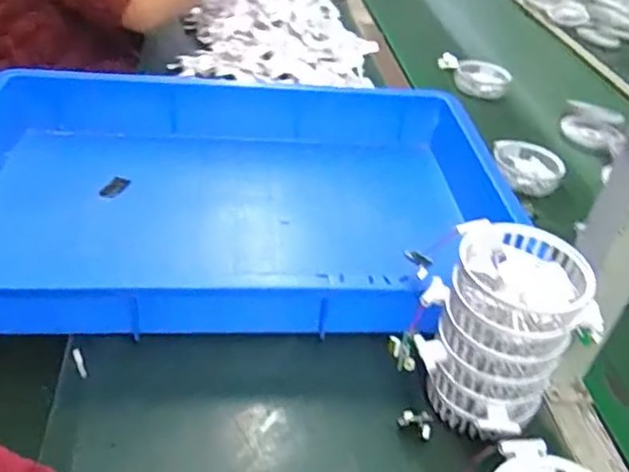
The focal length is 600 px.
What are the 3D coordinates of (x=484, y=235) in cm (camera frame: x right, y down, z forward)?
(12.6, 0.0, 44.5)

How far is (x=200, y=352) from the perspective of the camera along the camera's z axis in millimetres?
515

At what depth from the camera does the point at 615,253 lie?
1.418 ft

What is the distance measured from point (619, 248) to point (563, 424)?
0.155 m

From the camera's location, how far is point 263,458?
44.7cm

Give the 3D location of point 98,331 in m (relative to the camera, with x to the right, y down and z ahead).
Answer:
(-0.183, 0.081, 0.509)

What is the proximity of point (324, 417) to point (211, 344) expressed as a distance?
11.8 centimetres

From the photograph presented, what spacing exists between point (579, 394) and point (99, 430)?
39.3cm

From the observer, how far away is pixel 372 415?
47.9 cm

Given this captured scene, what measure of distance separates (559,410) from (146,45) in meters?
0.837

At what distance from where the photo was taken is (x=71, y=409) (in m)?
0.467

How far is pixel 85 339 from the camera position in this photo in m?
0.510

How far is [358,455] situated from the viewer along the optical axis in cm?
45.3

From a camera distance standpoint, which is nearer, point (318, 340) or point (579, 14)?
point (318, 340)

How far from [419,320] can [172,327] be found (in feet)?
0.685

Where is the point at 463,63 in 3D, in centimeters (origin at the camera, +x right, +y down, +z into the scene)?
(25.3, -29.4, 102.0)

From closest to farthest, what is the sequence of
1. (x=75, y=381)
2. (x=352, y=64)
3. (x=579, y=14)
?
(x=75, y=381), (x=352, y=64), (x=579, y=14)

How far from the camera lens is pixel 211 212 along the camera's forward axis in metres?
0.660

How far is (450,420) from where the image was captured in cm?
47.9

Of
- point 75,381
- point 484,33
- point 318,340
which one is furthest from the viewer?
point 484,33

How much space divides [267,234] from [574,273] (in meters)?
0.321

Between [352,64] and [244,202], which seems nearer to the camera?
[244,202]

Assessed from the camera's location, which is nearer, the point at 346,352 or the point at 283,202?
the point at 346,352
